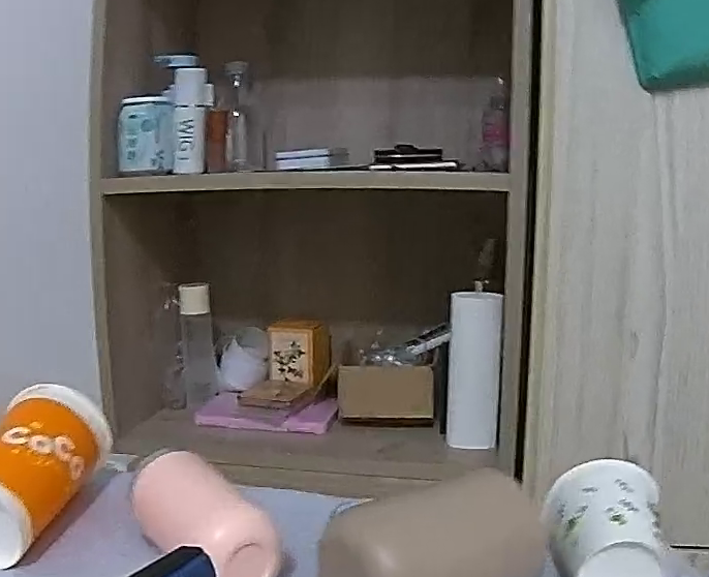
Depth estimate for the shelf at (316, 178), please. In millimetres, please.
778 mm.

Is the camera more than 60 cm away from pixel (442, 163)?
Yes.

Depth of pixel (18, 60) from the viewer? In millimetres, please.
1214 mm.

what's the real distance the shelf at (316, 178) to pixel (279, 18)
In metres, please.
0.373 m.

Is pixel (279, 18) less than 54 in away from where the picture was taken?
Yes.

